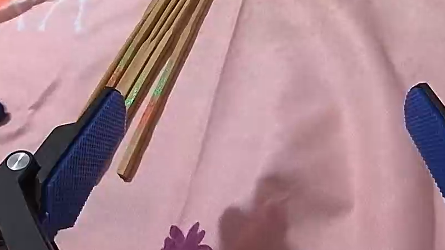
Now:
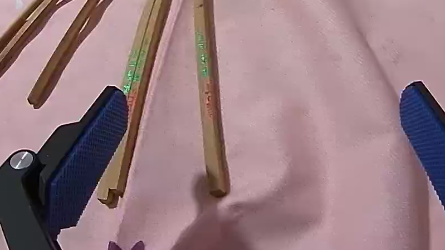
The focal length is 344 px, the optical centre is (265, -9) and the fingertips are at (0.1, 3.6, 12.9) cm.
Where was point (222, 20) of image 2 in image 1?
[268, 42]
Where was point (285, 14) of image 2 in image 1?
[322, 38]
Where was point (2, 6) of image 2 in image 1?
[61, 29]
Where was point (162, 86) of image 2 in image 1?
[221, 97]
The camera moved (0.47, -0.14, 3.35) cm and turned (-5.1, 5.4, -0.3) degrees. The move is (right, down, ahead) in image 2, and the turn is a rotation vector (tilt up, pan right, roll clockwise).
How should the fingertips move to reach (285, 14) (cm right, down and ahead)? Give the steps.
Match in image 1: (322, 38)
Lens distortion: small
Without the rotation = (322, 38) rotated by (5.1, -5.4, 0.3) degrees = (289, 7)
Disparity in y = 7 − 14 = -7 px, too small to triangulate
Depth by eye ≈ 17.6 cm
Right of the camera = (x − centre x) × depth / focal length = (285 − 265) × 17.6 / 344 = 1.0 cm
Down from the camera = (y − centre y) × depth / focal length = (14 − (-9)) × 17.6 / 344 = 1.2 cm
From the fingertips = (right, down, depth) − fingertips = (1.0, 1.2, 17.6) − (0.1, 3.6, 12.9) = (0.9, -2.4, 4.7) cm
Is that point where the fingertips would close? no
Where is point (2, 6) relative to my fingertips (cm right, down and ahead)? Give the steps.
Match in image 1: (61, 29)
Lens distortion: too large to triangulate
Depth by eye ≈ 21.3 cm
Right of the camera ≈ -20.8 cm
Down from the camera ≈ 1.2 cm
From the fingertips = (right, down, depth) − fingertips = (-20.8, 1.2, 21.3) − (0.1, 3.6, 12.9) = (-20.9, -2.4, 8.4) cm
Is that point where the fingertips would close? no
